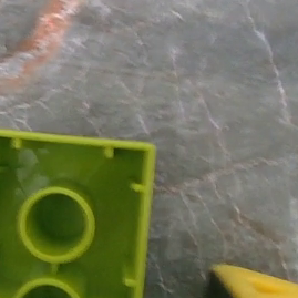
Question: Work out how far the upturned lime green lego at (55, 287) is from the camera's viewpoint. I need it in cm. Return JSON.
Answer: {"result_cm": 8.2}

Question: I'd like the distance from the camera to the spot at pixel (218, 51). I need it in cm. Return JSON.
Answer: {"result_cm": 9.9}

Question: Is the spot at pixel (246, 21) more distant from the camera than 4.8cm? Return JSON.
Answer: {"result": true}

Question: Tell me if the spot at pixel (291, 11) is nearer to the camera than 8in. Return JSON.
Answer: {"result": true}

